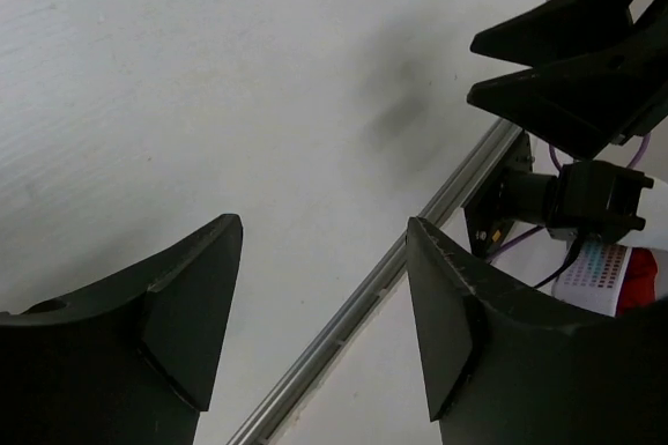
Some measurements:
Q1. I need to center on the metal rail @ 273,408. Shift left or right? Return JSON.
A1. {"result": "left"}

